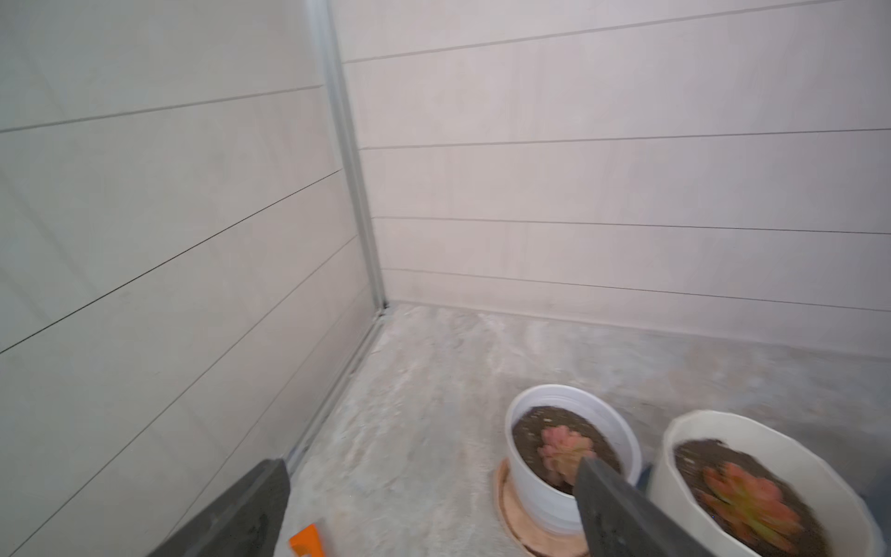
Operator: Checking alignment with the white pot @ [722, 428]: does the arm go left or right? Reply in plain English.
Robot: To line up with the white pot @ [722, 428], the gripper must shift right.
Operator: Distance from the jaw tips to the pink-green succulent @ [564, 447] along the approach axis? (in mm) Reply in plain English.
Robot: The fingertips would draw level with the pink-green succulent @ [564, 447] after a forward move of 162 mm.
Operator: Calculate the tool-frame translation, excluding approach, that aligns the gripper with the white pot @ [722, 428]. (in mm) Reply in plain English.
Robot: The sideways and vertical offset from the gripper's axis to the white pot @ [722, 428] is 310 mm right and 183 mm down.
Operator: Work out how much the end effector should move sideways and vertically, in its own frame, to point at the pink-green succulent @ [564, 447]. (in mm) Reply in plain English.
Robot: The alignment correction needed for the pink-green succulent @ [564, 447] in gripper coordinates is 139 mm right and 198 mm down.
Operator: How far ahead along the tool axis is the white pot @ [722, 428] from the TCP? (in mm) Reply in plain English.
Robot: The white pot @ [722, 428] lies ahead of the gripper tips, along the gripper axis, by 172 mm.
